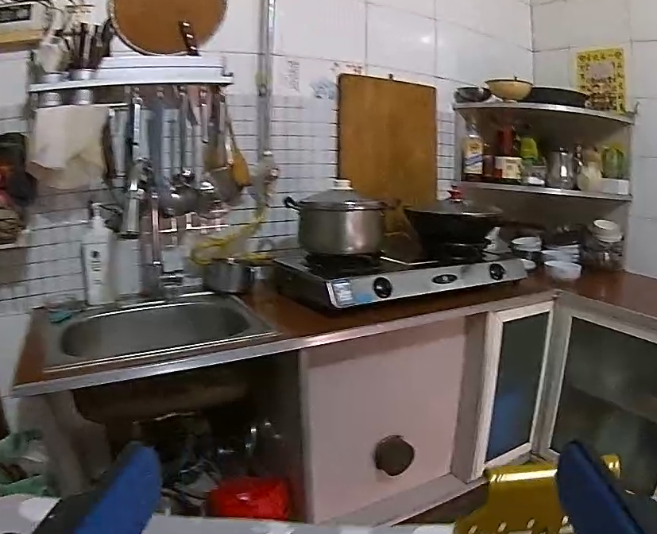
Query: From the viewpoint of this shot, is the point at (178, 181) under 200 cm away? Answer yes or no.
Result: Yes
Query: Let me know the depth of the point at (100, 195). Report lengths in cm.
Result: 130.9 cm
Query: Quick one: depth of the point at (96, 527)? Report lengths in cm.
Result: 7.5 cm
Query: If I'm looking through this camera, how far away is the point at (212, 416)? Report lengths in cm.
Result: 144.9 cm
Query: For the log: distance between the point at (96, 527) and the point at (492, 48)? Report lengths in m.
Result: 2.276 m
